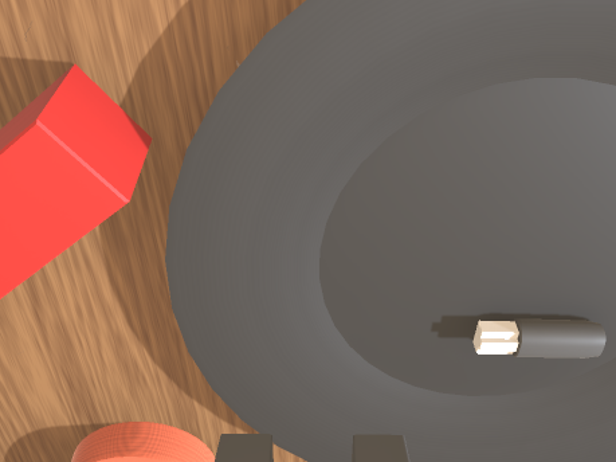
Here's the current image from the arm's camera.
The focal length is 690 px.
The distance from point (325, 449) to the plate at (486, 200) is 5 inches.
The segment joining point (125, 214) and the block at (35, 186) has a length of 2 inches.
In the real scene, point (348, 61) and point (615, 395) are separated by 8 inches, point to point.
